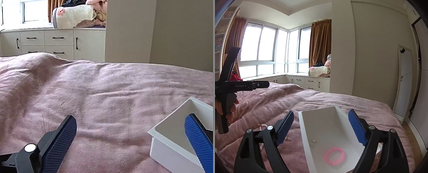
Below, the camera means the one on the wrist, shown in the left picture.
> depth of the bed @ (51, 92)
51.0 cm
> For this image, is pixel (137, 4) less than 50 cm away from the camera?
No
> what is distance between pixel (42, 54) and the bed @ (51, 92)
28.3 cm
